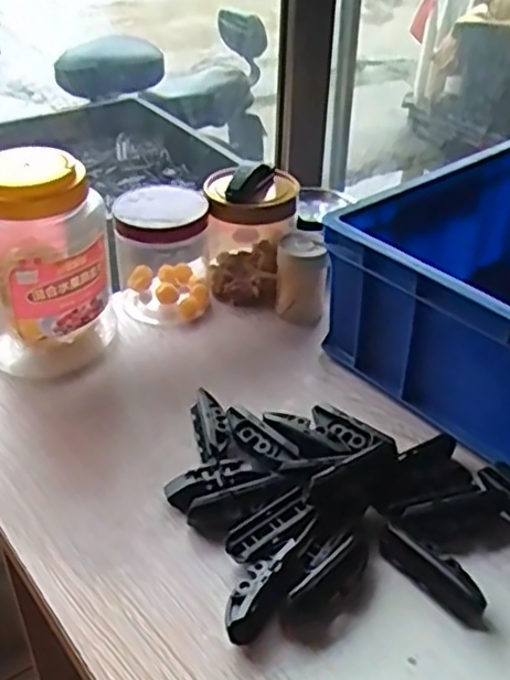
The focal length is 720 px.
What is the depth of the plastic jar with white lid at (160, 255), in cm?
66.2
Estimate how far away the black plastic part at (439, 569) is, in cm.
43.2
